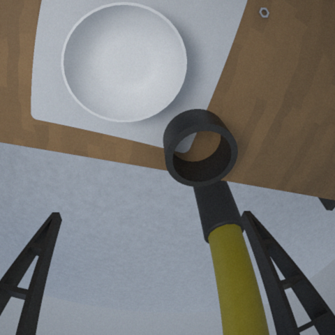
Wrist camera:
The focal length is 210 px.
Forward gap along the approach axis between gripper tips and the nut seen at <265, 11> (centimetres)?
For the fingertips to be even with the nut seen at <265, 11>, the arm must advance 17.4 cm.

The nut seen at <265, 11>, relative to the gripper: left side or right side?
Aligning the TCP with the nut seen at <265, 11> requires a shift to the right.

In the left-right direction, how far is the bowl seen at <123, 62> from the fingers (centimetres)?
Relative to the jaws, the side-to-side position of the bowl seen at <123, 62> is 2.5 cm left.

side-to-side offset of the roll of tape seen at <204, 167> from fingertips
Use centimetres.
I need to move sideways to line up with the roll of tape seen at <204, 167>, and the move is 8.8 cm right.

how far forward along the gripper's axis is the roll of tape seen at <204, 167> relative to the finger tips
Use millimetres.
The along-axis distance from the fingertips to the roll of tape seen at <204, 167> works out to 165 mm.

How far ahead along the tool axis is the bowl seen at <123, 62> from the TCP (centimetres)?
Ignoring sideways offset, the bowl seen at <123, 62> is ahead of the fingertips along the gripper's pointing direction by 18.3 cm.

